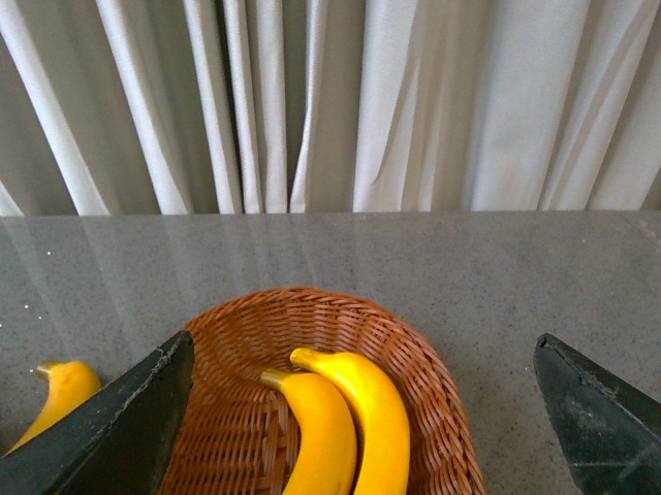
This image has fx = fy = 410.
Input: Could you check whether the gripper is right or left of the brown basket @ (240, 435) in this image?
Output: Right.
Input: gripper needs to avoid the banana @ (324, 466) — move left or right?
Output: Right.
